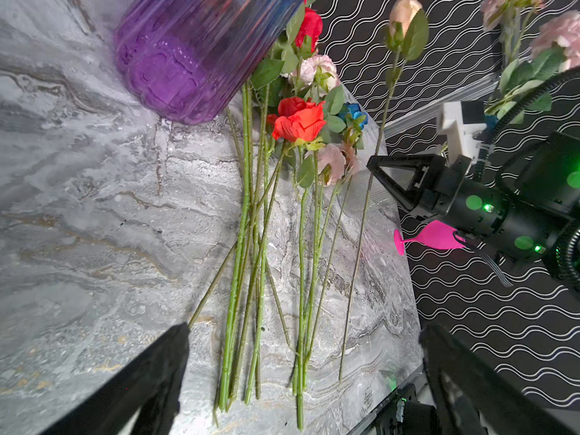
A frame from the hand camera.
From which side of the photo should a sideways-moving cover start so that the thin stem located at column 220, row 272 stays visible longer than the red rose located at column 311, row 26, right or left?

right

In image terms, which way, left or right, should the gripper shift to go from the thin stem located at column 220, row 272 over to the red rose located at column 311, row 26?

right

